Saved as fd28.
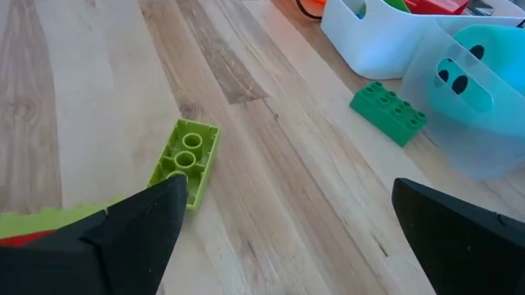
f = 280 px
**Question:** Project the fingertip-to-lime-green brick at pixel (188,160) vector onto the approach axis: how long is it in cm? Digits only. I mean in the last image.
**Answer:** 7.5

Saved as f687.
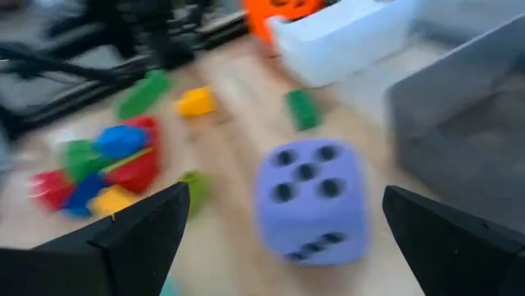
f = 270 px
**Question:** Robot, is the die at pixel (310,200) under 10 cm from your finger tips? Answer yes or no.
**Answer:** yes

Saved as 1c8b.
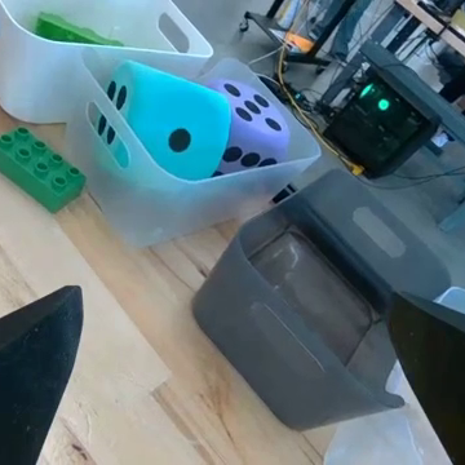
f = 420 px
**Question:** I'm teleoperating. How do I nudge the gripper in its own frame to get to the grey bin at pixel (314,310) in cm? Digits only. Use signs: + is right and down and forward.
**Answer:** 9.1, 13.7, 22.6

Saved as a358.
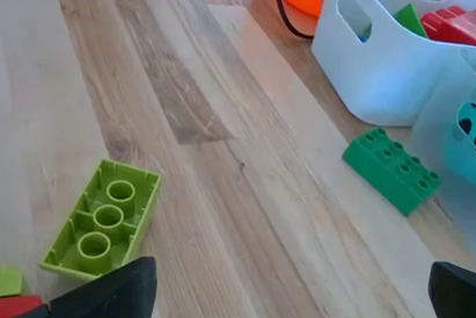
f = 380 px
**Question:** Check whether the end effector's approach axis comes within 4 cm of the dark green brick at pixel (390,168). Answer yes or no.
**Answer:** no

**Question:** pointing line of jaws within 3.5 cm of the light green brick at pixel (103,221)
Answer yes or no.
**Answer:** no

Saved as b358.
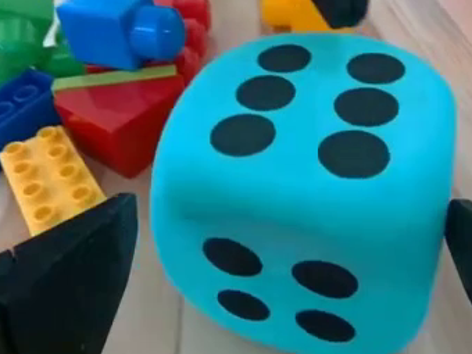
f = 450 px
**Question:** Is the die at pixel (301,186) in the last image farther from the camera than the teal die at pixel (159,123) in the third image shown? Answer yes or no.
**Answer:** no

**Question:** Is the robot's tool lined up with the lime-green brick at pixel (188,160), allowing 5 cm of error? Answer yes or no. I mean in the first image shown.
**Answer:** no

